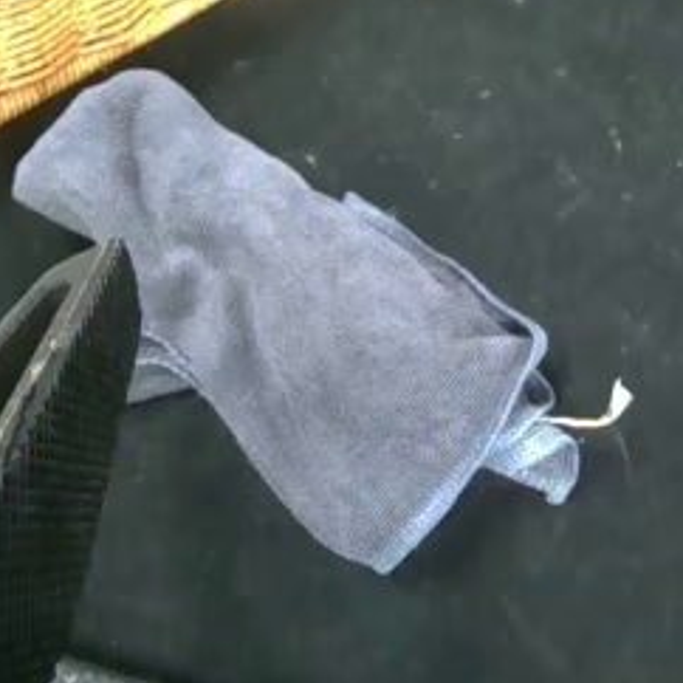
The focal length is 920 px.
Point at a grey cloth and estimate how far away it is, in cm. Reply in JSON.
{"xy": [357, 359], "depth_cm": 25.8}
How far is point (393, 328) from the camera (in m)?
0.26
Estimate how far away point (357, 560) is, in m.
0.26
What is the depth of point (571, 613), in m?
0.28
